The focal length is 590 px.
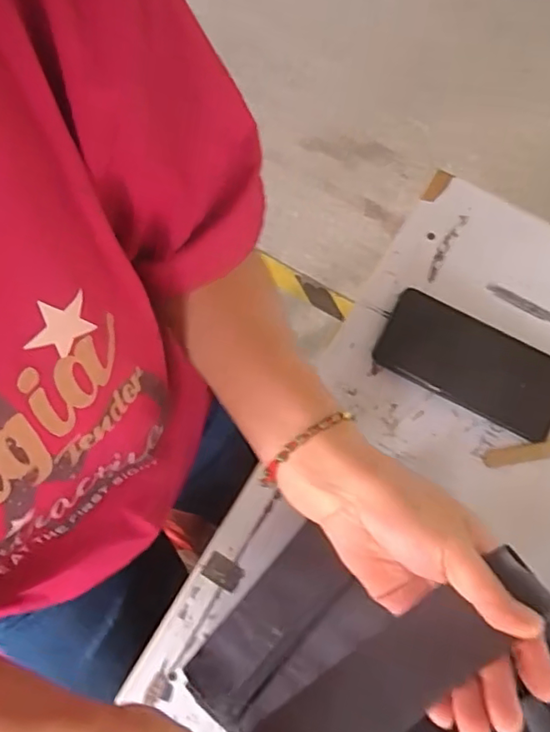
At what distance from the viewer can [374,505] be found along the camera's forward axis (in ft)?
1.096

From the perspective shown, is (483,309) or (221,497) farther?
(221,497)

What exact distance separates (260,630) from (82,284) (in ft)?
0.979

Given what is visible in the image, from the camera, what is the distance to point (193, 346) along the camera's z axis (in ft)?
1.279

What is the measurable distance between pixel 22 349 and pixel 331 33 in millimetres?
1713

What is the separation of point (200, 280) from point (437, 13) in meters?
1.669

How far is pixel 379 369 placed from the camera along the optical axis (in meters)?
0.538

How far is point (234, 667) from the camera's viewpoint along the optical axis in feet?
1.414

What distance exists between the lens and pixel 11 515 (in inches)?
11.88

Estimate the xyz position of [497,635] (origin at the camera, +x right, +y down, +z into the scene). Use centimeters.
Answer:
(11.7, 14.2, 31.9)

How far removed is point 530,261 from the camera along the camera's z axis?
56.5cm

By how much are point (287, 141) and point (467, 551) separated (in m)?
1.384

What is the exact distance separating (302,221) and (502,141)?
28.20 inches

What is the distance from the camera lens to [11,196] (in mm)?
228

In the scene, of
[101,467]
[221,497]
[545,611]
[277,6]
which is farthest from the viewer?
[277,6]

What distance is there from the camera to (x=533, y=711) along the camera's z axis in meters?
0.385

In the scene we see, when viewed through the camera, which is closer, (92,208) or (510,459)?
(92,208)

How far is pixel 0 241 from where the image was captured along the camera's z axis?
23.2 centimetres

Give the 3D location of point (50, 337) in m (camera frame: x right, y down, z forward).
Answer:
(-0.102, -0.013, 0.262)

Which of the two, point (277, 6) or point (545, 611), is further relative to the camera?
point (277, 6)

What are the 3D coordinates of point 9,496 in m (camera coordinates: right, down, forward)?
(-0.132, 0.065, 0.289)

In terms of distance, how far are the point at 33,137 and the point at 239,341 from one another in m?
0.177

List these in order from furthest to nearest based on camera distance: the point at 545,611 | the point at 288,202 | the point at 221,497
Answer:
the point at 288,202
the point at 221,497
the point at 545,611
